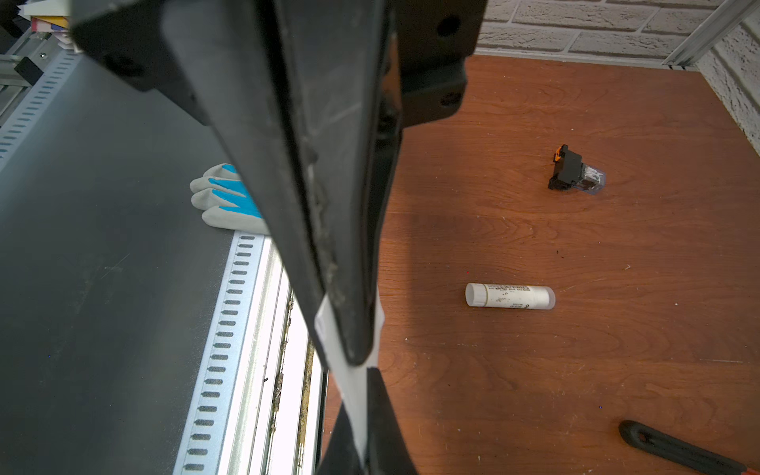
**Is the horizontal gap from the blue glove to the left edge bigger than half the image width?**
No.

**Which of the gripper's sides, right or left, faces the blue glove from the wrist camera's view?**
Left.

